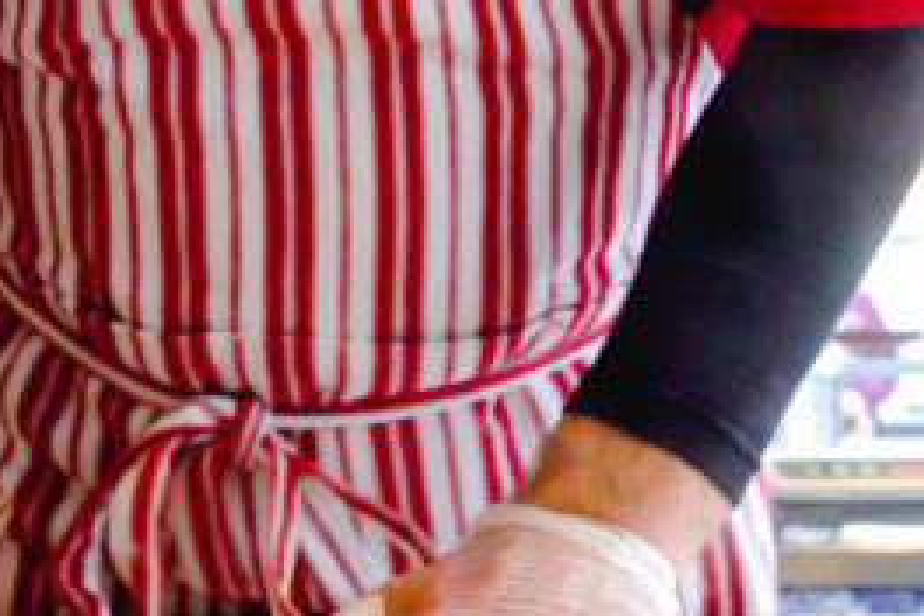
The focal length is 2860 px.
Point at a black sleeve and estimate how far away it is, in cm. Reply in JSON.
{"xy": [768, 236], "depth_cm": 138.5}
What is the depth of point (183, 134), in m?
1.456
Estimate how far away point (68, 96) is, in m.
1.481
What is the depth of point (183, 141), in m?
1.459
